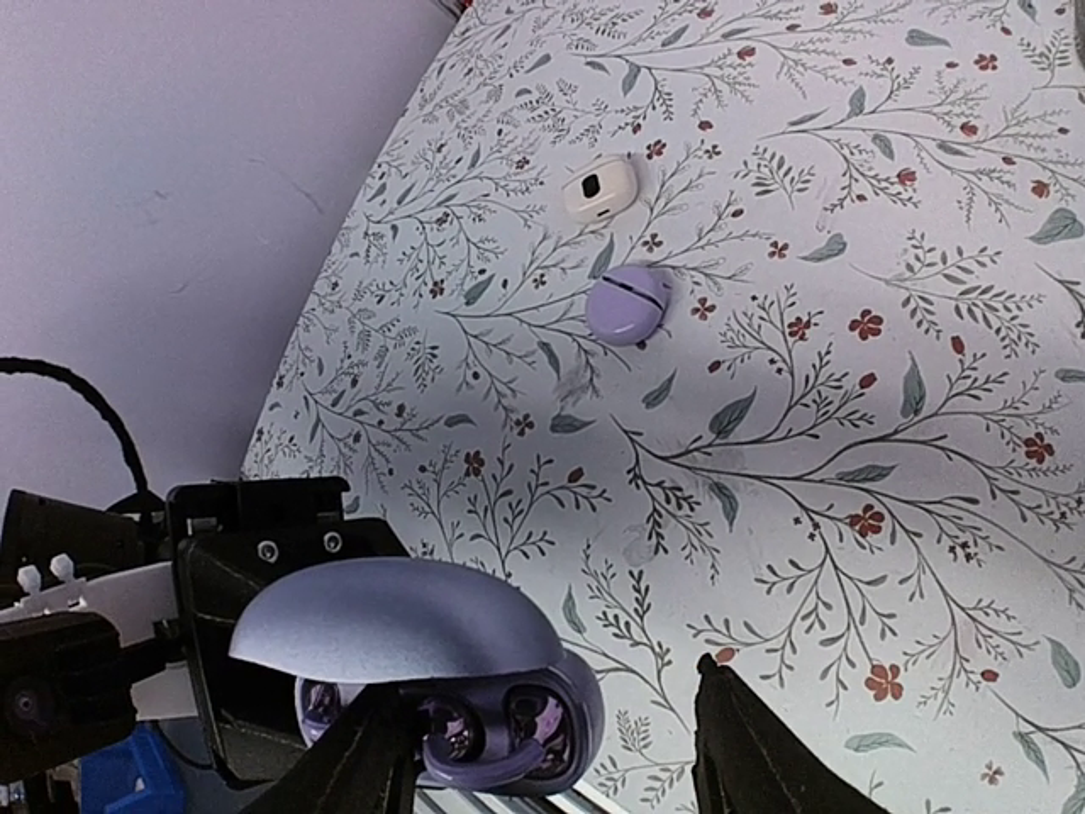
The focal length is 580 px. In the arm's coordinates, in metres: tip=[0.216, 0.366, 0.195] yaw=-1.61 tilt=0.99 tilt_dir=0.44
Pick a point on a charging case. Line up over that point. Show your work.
Charging case: pixel (600, 187)
Where the gripper would land: (552, 698)
Gap right in the image: about -0.068 m (measured in the arm's xy plane; from this camera angle, the point appears right of the landing spot)
Gap up in the image: about 0.280 m
Image right, in the arm's axes = (cos(yaw), sin(yaw)) = (cos(-1.61), sin(-1.61)) = (-0.039, -0.999)
Image up, in the arm's axes = (-sin(yaw), cos(yaw)) = (0.999, -0.039)
Move = gap right * image right + gap up * image up = -0.068 * (-0.039, -0.999) + 0.280 * (0.999, -0.039) = (0.282, 0.057) m
Target = tip + move = (0.216, 0.366) + (0.282, 0.057) = (0.498, 0.423) m
Distance to move = sqrt(0.282^2 + 0.057^2) = 0.288 m
Lined up before moving (within 0.02 m)? 0.288 >= 0.02, so no
